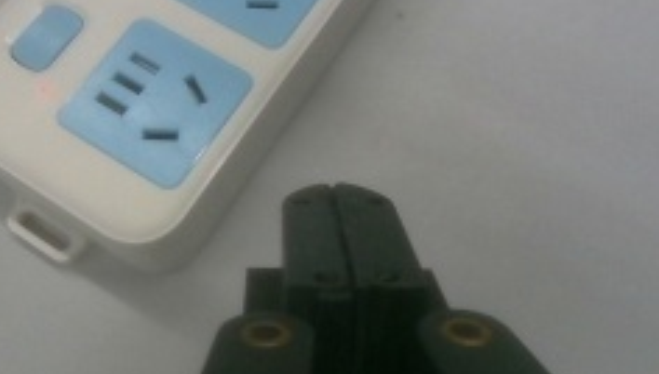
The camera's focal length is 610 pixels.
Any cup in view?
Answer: No.
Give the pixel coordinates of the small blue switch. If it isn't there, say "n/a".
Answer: column 43, row 34
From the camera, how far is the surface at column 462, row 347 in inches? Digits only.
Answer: 2.8
